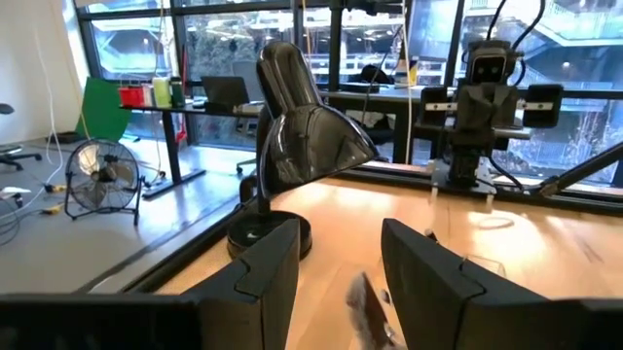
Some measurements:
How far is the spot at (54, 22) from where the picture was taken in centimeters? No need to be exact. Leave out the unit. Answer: 380
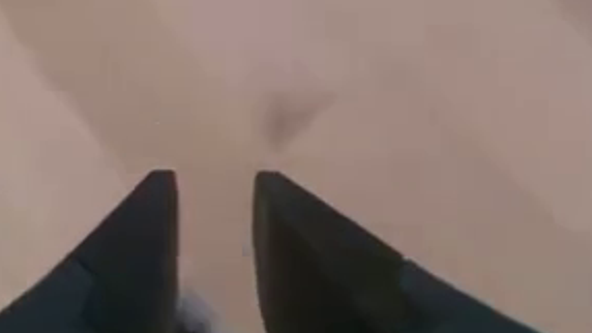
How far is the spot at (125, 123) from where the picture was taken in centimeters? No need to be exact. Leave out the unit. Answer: 23
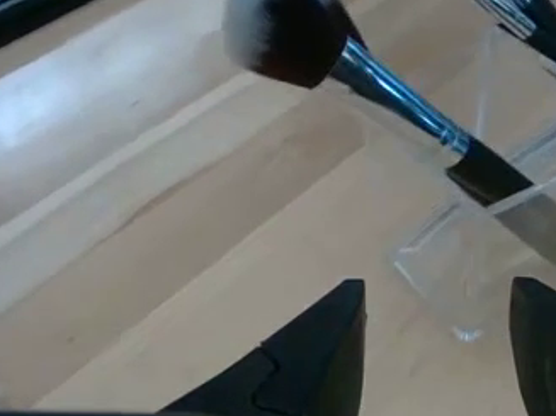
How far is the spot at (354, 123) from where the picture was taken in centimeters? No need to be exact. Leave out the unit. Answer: 28
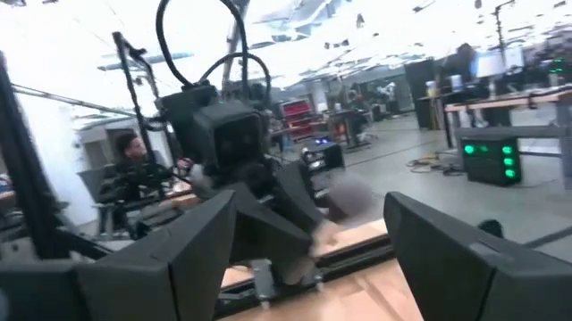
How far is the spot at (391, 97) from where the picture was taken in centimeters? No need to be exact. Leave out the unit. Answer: 503
